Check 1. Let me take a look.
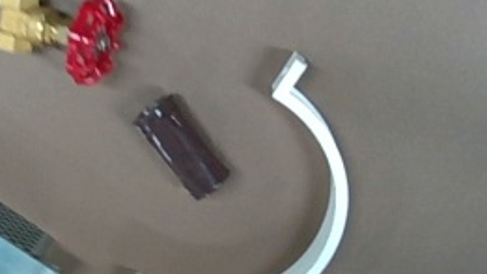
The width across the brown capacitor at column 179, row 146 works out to 3.0 cm.
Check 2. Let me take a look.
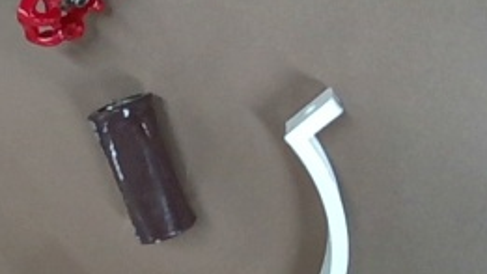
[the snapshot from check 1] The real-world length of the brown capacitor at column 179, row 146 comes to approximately 6.4 cm.
